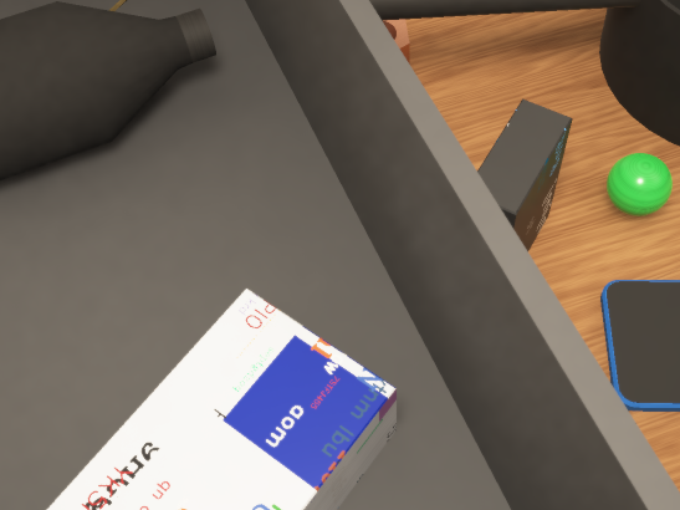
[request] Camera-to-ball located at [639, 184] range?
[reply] It's roughly 19.9 inches from the lens.
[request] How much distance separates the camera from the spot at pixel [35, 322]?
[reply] 20.3 inches, roughly.
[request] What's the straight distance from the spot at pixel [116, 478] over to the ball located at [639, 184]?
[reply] My estimate is 12.4 inches.
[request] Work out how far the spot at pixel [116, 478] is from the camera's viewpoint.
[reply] 16.1 inches from the camera.
